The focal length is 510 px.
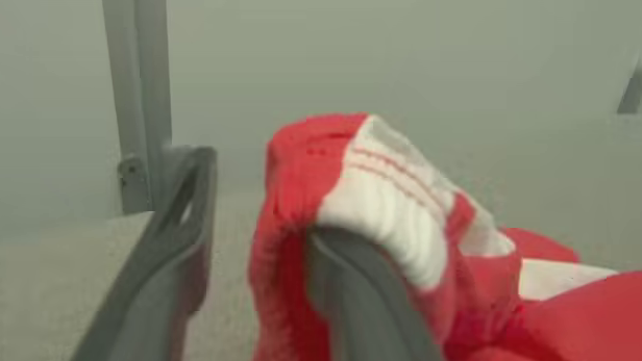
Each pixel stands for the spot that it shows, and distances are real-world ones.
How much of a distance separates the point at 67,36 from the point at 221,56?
18.8cm

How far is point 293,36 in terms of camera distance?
0.654 metres

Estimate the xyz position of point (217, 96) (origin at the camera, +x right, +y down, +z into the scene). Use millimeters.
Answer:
(-134, -111, 648)

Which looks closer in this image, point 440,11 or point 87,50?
point 87,50

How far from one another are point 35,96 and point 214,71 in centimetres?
21.6

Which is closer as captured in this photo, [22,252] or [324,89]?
[22,252]

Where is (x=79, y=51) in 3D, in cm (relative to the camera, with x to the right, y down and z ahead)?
(-26.7, -14.4, 52.3)

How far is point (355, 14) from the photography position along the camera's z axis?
2.235 feet

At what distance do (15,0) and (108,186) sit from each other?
26.1cm

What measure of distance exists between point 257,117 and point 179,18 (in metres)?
0.182

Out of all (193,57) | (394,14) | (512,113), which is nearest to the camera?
(193,57)

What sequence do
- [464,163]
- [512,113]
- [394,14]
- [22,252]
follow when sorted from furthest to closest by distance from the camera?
[512,113] > [394,14] > [464,163] > [22,252]

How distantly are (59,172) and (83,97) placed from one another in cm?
10.4

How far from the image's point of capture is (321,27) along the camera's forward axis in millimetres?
667

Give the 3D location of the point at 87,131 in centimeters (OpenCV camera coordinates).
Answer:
(-28.1, -5.9, 57.7)

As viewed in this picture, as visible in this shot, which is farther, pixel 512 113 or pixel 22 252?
pixel 512 113

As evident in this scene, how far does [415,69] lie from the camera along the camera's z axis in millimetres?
782

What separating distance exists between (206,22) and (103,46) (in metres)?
0.127

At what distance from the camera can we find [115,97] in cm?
57.2

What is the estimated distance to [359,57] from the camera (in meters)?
0.722

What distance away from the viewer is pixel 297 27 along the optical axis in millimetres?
649

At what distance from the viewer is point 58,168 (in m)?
0.583

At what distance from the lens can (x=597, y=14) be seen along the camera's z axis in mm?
923
